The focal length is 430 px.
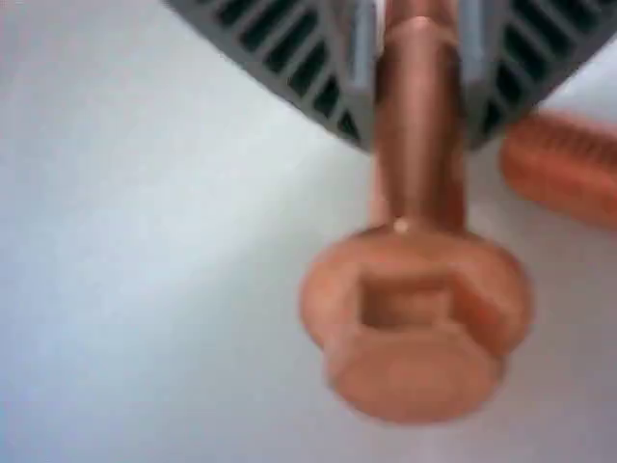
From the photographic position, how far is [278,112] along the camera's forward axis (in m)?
0.123

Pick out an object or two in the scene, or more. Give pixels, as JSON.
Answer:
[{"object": "copper bolt", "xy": [415, 279]}]
